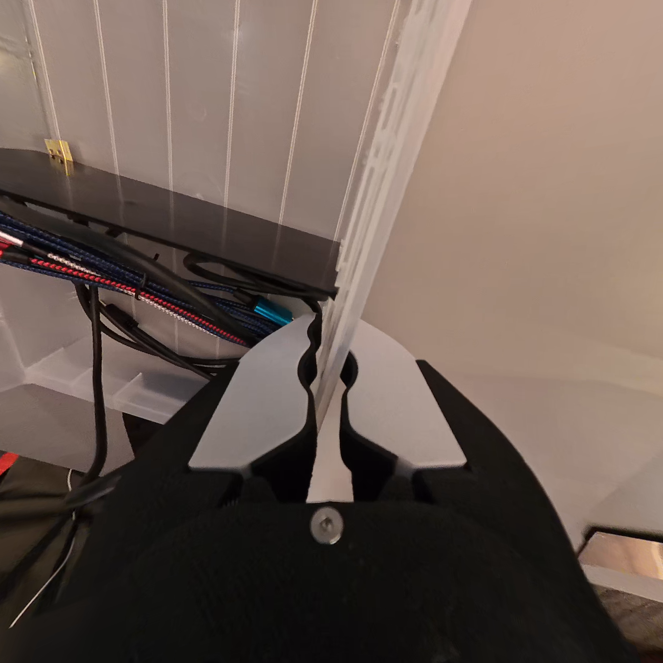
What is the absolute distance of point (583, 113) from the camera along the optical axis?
12.5 centimetres

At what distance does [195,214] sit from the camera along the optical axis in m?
0.142

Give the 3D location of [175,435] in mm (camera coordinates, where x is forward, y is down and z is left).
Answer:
(71, 27, 40)

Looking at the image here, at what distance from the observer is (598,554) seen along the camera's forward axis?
1.039 feet

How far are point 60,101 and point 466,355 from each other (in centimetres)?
28.6

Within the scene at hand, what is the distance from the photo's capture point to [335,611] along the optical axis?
4.1 cm

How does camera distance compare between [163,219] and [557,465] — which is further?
[557,465]

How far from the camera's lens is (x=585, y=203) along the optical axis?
0.141 meters

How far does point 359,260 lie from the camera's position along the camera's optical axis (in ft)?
0.278

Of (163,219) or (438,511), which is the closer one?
(438,511)

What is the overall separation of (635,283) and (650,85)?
3.63 inches

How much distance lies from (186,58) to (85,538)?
53.5 centimetres

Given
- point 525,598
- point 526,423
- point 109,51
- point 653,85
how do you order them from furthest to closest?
point 526,423 > point 109,51 > point 653,85 > point 525,598

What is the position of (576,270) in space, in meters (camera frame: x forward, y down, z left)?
(0.157, -0.034, -0.138)

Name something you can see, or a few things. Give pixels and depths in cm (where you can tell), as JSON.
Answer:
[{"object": "bright teal metal connector", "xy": [270, 313], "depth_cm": 16.8}, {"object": "clear plastic box", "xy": [251, 125]}, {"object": "flat black panel", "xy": [200, 226], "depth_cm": 13.1}]

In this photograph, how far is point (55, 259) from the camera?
0.137 metres

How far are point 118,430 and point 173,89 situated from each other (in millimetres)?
316

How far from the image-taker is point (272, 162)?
15.3 centimetres
